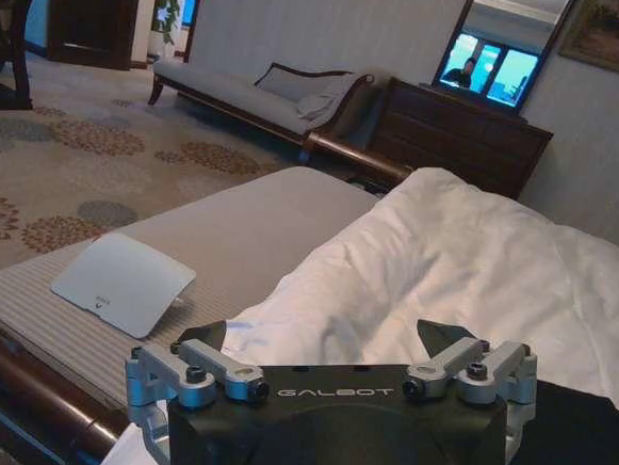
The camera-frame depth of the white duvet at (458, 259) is 0.867 metres.
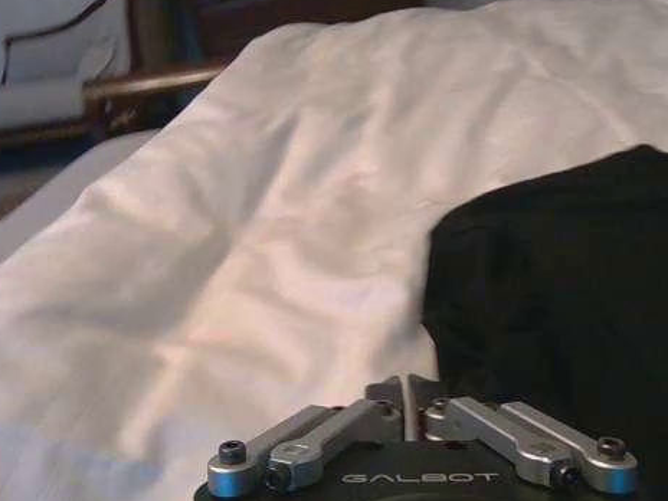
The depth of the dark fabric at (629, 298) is 0.262 metres.
